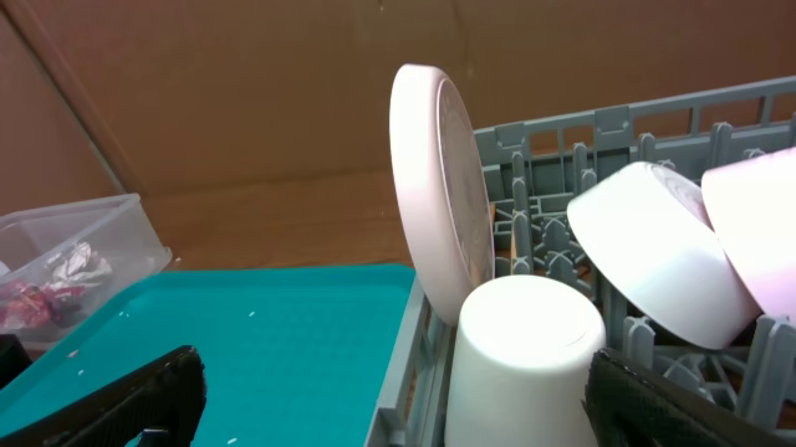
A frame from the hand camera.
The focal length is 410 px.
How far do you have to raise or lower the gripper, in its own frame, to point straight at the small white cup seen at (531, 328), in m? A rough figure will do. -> Go 0.03 m down.
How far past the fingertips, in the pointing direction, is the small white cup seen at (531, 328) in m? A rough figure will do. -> Something like 0.05 m.
